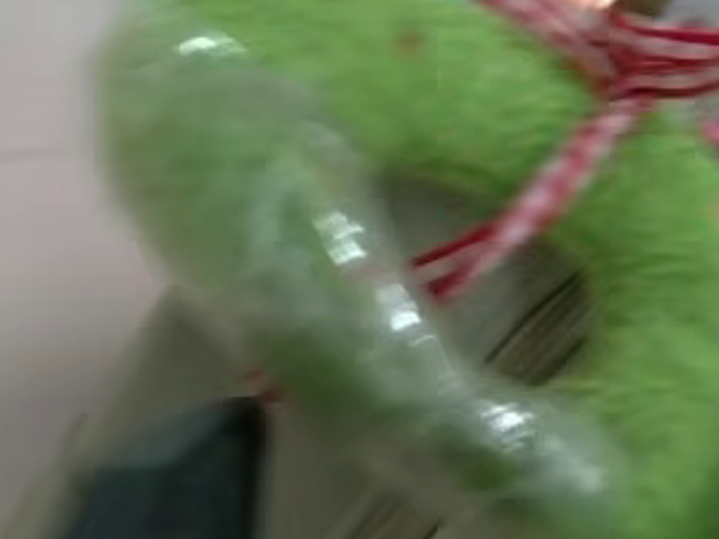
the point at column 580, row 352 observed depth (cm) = 10.9
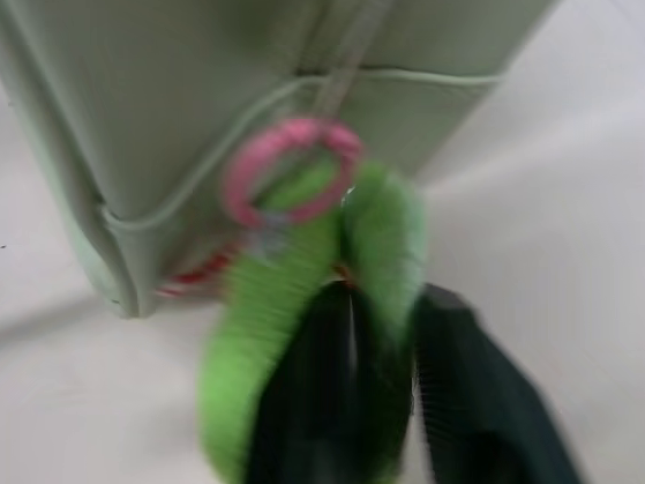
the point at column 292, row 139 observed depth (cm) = 8.8
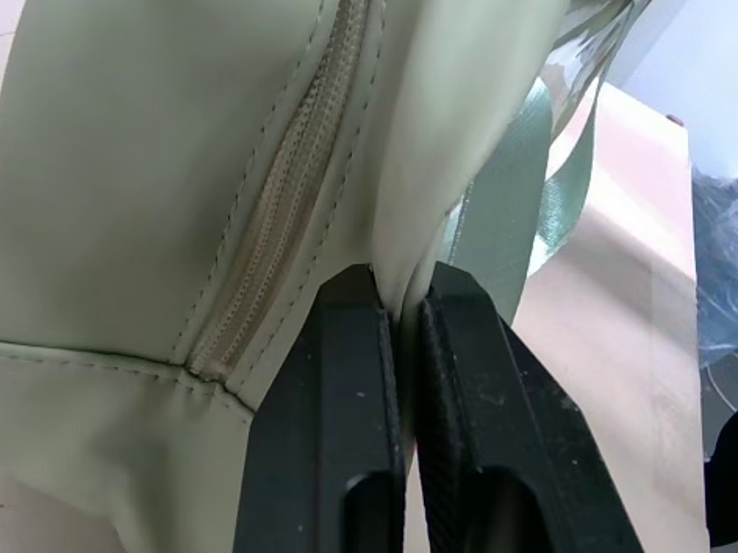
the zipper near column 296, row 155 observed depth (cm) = 9.8
